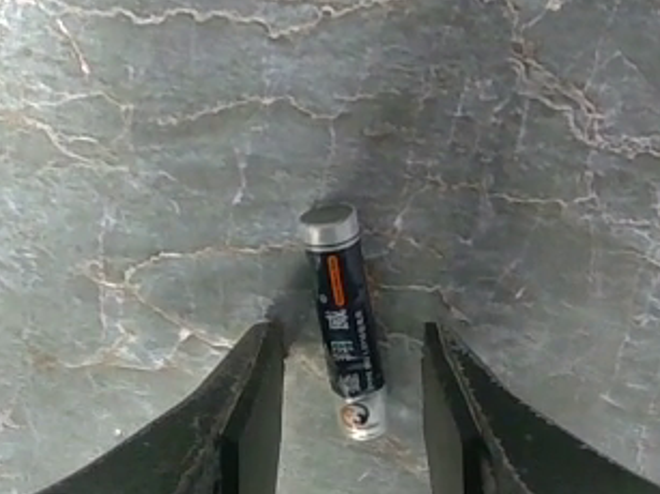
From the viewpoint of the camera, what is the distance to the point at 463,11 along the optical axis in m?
0.130

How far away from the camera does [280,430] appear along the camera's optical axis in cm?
15.0

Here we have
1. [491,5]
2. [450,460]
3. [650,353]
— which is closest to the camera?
[450,460]

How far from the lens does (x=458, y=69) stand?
5.27 inches

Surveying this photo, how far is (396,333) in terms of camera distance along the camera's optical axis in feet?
0.501

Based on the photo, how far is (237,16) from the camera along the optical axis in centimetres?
13.1

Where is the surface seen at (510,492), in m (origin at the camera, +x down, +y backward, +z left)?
(0.022, -0.076, -0.016)

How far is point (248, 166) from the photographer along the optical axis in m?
0.140

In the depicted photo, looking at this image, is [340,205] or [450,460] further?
[340,205]

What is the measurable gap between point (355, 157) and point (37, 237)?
56 mm

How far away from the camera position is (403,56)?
133 mm

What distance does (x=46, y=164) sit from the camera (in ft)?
0.459

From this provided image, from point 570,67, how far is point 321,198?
0.046 metres

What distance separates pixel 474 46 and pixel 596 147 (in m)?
0.027

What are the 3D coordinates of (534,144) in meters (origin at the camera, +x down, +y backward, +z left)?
(-0.017, -0.139, -0.034)

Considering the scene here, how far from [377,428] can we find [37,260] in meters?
0.068

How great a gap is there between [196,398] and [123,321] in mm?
48

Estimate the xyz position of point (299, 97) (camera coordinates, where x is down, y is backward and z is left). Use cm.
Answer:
(-2.4, -13.6, 0.5)

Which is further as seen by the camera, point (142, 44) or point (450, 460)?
point (142, 44)

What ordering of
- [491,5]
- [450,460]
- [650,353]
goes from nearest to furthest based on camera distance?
[450,460]
[491,5]
[650,353]

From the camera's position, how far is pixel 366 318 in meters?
0.142

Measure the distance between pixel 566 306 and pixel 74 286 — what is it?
88 millimetres
